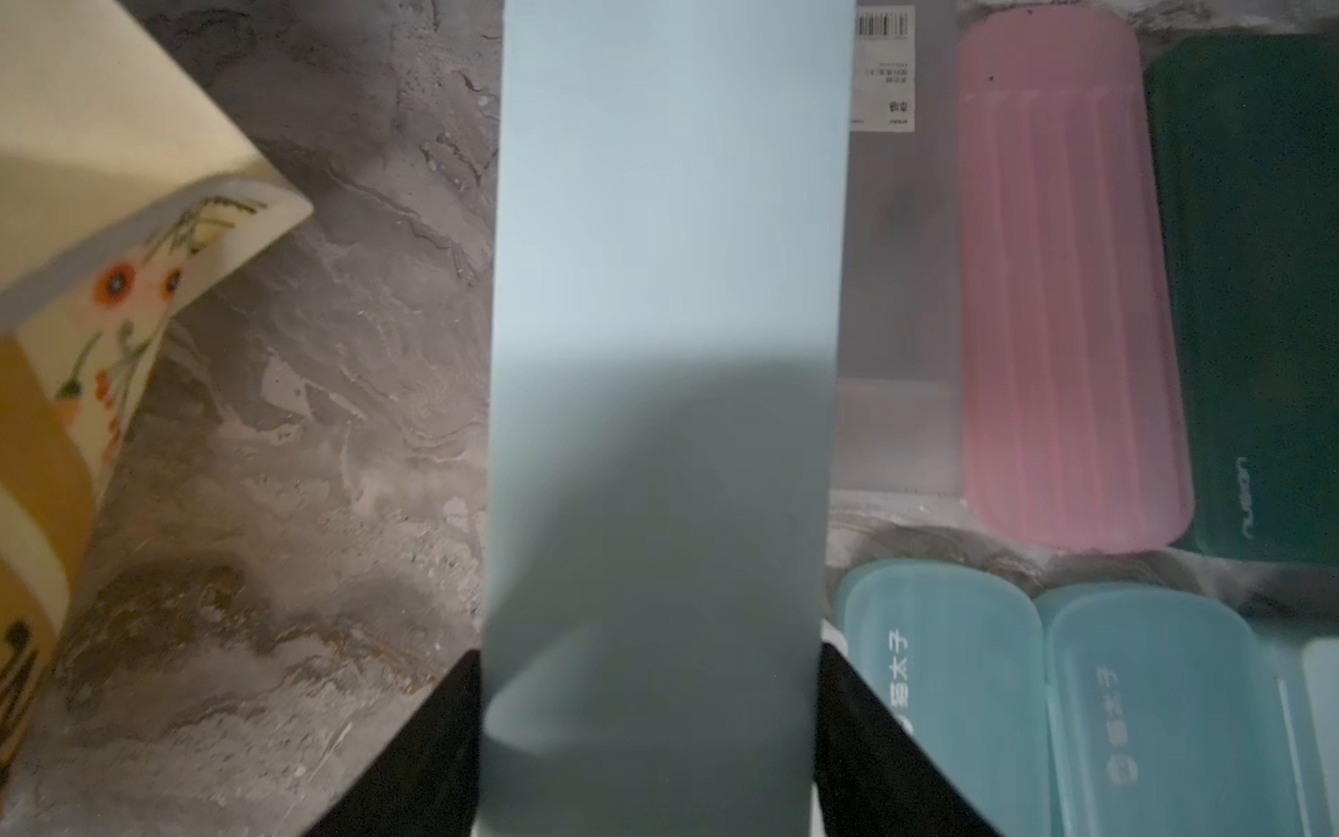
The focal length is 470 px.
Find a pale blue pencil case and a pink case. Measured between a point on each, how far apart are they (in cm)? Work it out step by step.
Pale blue pencil case: at (667, 289), depth ≈ 6.8 cm
Pink case: at (1064, 289), depth ≈ 19.9 cm
Gap in the image plane ≈ 17.7 cm
Depth gap = 19.9 - 6.8 = 13.1 cm
Straight-line distance = sqrt(gap in the image plane^2 + depth gap^2) = sqrt(17.7^2 + 13.1^2) = 22.0 cm
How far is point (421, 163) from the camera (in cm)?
24.3
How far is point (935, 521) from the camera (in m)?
0.204
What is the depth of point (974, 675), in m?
0.184
